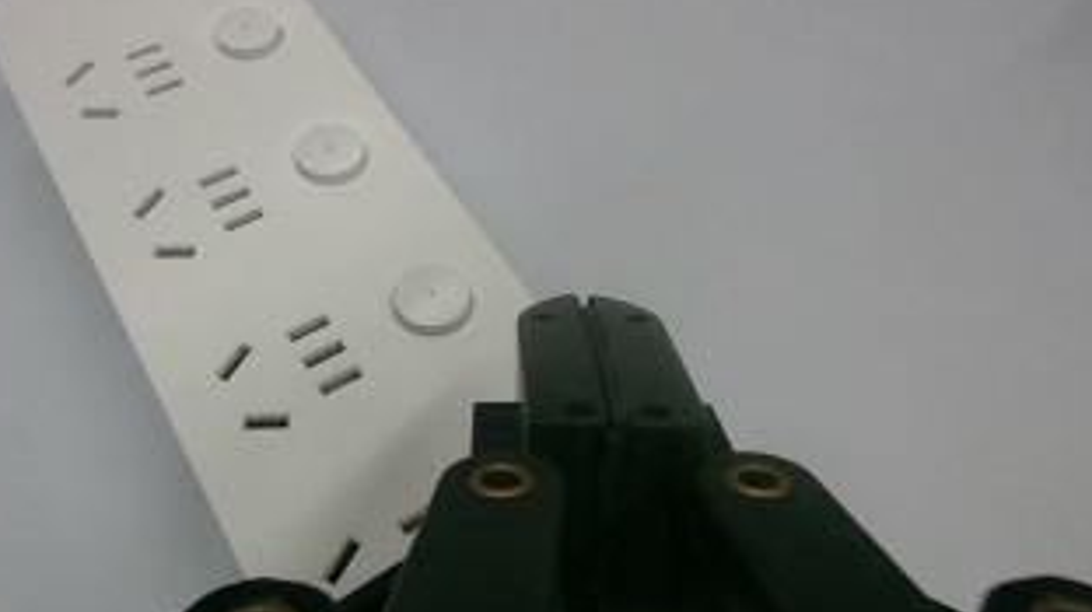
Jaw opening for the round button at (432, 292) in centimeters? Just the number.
1.4
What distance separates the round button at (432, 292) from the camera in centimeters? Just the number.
14.4
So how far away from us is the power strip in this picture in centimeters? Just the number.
14.5
